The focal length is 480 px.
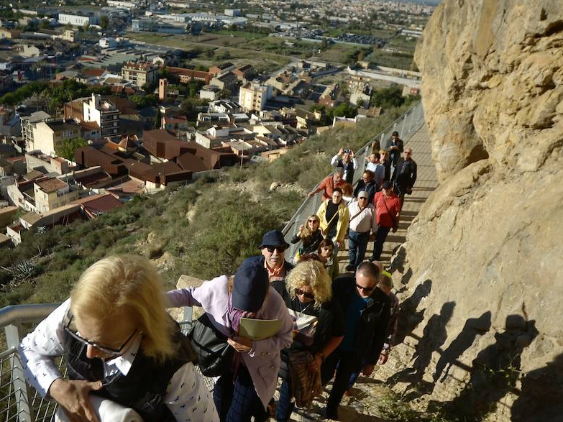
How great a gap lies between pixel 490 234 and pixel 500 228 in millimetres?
148

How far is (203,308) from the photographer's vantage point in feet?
8.86

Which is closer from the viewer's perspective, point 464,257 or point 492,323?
point 492,323

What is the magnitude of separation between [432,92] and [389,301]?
5862 millimetres

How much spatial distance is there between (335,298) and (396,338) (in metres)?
2.51

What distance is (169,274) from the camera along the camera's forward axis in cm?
1102

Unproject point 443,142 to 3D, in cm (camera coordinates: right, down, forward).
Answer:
(282, -119, 839)

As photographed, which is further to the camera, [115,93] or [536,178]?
[115,93]

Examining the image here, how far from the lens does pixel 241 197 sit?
1505 centimetres

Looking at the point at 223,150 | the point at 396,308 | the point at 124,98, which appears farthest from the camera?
the point at 124,98

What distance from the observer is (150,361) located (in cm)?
172

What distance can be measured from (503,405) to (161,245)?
12.2 meters

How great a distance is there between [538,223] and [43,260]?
18.3 metres

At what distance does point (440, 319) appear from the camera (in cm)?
532

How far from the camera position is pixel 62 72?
76.1 meters

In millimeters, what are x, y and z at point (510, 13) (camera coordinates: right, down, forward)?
(3010, -2601, 6318)

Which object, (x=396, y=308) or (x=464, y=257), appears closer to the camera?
(x=396, y=308)

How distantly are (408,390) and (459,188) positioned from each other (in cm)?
346

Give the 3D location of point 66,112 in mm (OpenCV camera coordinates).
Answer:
(-22583, -10362, 51266)

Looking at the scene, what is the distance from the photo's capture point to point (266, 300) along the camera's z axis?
2625mm

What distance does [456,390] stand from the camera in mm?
4511

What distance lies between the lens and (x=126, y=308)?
1.65m

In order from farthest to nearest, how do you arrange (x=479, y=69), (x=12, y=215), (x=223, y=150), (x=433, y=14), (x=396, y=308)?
(x=223, y=150) → (x=12, y=215) → (x=433, y=14) → (x=479, y=69) → (x=396, y=308)
